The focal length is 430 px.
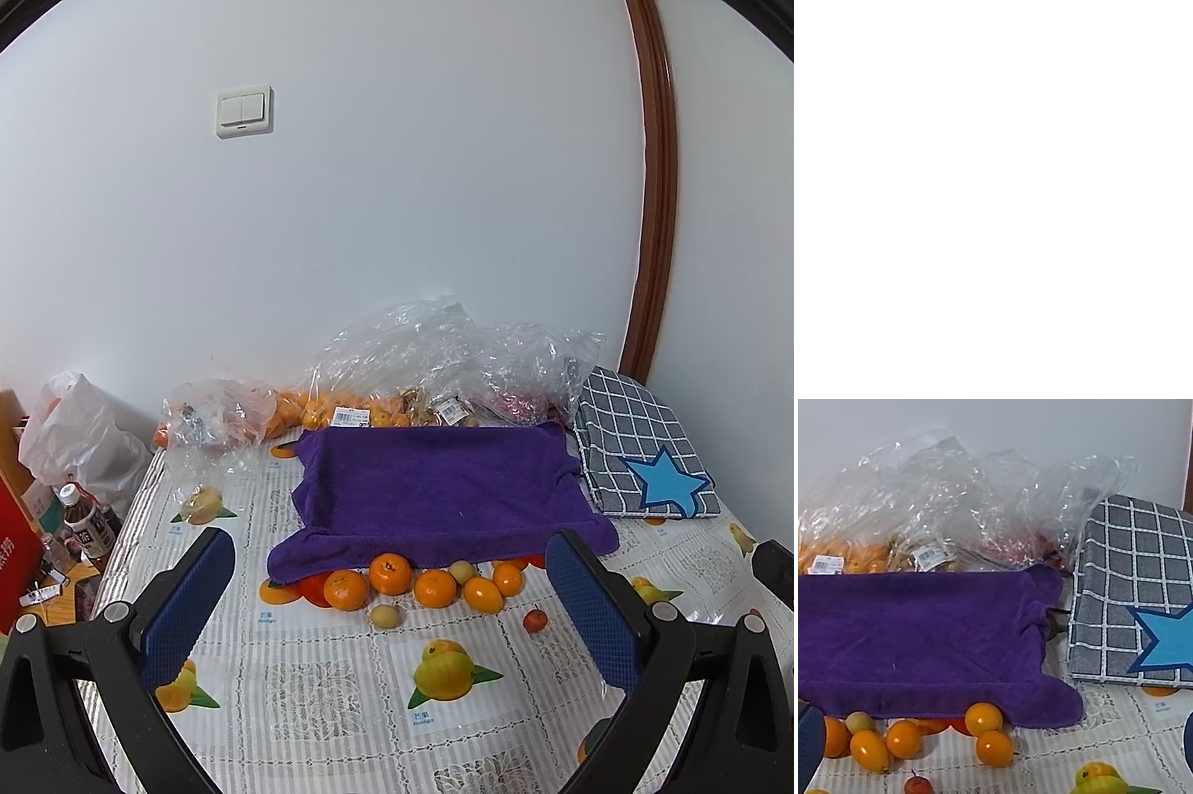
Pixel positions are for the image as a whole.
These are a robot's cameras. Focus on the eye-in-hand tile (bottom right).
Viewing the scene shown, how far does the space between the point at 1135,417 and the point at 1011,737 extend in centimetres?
57.2

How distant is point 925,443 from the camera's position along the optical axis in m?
0.65

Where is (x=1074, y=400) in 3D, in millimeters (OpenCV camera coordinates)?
(129, -322, 640)

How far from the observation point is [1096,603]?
20.05 inches

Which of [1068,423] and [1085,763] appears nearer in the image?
[1085,763]

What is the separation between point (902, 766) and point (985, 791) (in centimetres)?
7.9

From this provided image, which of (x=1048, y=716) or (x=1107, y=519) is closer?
(x=1048, y=716)

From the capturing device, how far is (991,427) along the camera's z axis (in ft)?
2.13

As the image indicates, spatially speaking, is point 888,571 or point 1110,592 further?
point 888,571

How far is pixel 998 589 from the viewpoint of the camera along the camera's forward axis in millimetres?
552

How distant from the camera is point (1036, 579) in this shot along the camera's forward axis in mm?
558

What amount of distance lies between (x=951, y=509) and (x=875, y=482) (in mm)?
131

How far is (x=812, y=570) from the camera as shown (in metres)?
0.61

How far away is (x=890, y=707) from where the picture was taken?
39.8 cm

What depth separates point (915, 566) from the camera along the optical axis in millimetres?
595

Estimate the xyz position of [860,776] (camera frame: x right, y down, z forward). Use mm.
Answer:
(-121, 162, 346)

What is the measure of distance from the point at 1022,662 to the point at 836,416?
48.0cm

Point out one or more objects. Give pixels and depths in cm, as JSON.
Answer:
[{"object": "small red fruit", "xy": [918, 789], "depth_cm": 31.9}]
